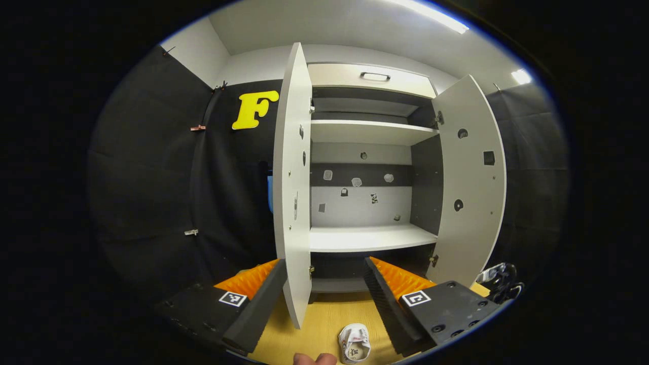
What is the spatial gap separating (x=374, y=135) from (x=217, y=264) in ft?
4.083

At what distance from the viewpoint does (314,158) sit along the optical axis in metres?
0.727

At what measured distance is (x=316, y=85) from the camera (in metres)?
0.489

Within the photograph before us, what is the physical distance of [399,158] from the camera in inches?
28.58

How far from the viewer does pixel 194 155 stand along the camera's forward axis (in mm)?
755

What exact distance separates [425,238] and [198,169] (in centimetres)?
121.4

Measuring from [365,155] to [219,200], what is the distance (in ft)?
2.831

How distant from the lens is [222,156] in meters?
0.821

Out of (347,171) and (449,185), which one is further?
(347,171)

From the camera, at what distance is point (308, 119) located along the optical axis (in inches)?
17.12

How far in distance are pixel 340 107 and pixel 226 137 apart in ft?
2.301

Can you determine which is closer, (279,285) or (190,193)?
(279,285)

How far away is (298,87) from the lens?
0.287 meters

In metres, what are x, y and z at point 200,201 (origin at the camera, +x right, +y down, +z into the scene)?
(-0.760, 0.119, 0.767)

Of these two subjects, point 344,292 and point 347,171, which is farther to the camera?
point 347,171

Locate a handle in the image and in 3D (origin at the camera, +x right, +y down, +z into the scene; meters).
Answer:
(376,74), at (0.203, -0.490, 0.474)

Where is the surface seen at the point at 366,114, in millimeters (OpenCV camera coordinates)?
(210, -398, 736)

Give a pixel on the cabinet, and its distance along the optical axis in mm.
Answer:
(367, 238), 538 mm

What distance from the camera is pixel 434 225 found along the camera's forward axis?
496mm
